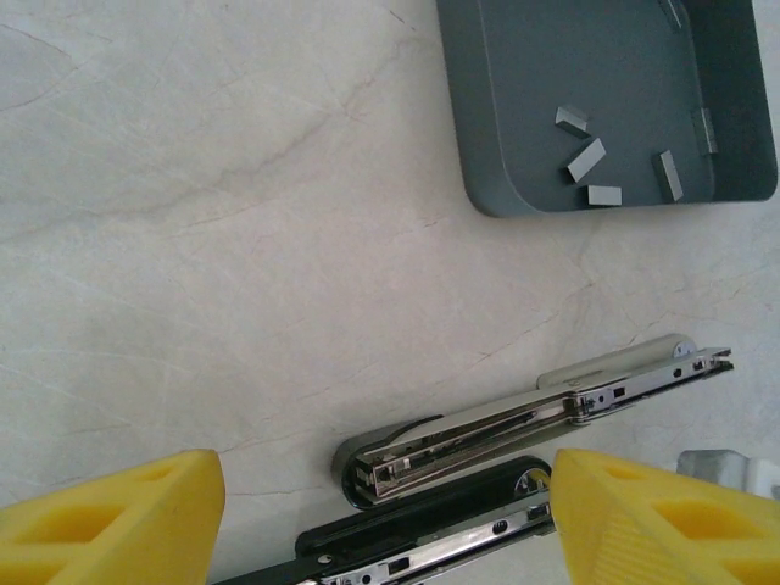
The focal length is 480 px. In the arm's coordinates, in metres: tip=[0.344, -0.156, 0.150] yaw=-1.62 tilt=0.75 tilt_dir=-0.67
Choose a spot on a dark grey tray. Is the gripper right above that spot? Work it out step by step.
Dark grey tray: pixel (524, 57)
Going straight down, the gripper lands at: (244, 412)
Gap right in the picture: about 0.162 m
Gap up in the picture: about 0.208 m
Picture right, in the arm's axes = (cos(yaw), sin(yaw)) = (cos(-1.62), sin(-1.62)) = (-0.049, -0.999)
Picture up, in the arm's axes = (-sin(yaw), cos(yaw)) = (0.999, -0.049)
Move = gap right * picture right + gap up * picture up = 0.162 * (-0.049, -0.999) + 0.208 * (0.999, -0.049) = (0.200, -0.172) m
Goal = tip + move = (0.344, -0.156) + (0.200, -0.172) = (0.544, -0.328) m
Distance to move = sqrt(0.200^2 + (-0.172)^2) = 0.264 m
Lined up (within 0.02 m)? 0.264 >= 0.02, so no
